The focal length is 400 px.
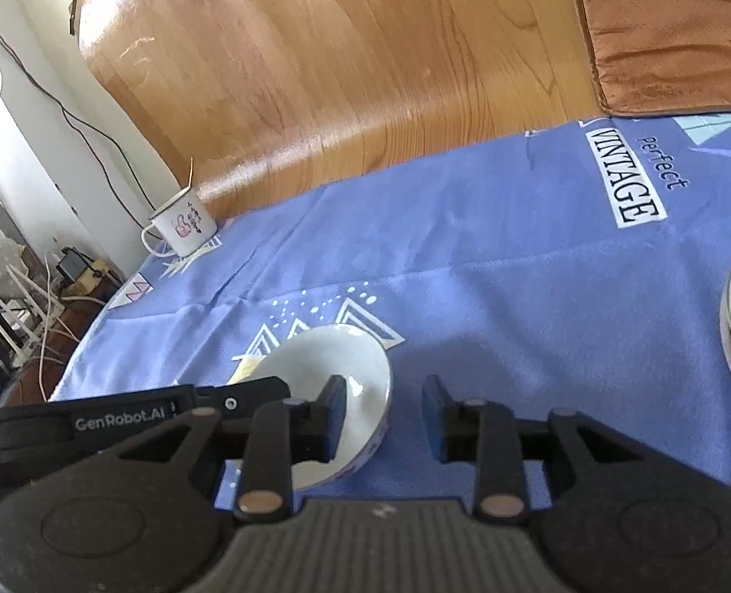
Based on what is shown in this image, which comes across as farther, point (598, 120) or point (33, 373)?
point (33, 373)

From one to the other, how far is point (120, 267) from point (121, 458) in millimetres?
813

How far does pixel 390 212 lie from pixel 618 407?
27.4 centimetres

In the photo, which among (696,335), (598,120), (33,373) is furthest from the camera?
(33,373)

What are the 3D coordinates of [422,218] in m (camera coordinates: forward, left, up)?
(0.336, -0.047, 0.066)

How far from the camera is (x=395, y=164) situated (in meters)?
0.470

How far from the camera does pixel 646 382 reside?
14.1cm

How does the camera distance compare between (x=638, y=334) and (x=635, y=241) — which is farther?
(x=635, y=241)

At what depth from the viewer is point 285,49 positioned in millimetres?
466

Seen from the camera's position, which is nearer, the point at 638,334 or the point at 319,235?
the point at 638,334

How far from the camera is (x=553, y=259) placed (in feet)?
0.733

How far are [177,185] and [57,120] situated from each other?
1.039 ft

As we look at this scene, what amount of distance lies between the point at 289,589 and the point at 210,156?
0.711 meters

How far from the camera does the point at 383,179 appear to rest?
44.8 cm

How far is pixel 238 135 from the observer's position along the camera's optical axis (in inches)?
23.45

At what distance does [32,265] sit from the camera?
719 millimetres

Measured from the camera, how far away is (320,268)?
349 mm

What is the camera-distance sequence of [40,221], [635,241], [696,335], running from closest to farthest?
1. [696,335]
2. [635,241]
3. [40,221]

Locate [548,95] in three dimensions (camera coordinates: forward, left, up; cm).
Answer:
(39.1, -20.8, 22.9)

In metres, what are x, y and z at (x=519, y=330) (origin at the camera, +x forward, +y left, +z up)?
(0.199, -0.079, -0.018)

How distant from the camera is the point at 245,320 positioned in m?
0.347

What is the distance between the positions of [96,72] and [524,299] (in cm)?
78.6

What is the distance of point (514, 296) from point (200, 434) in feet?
0.610
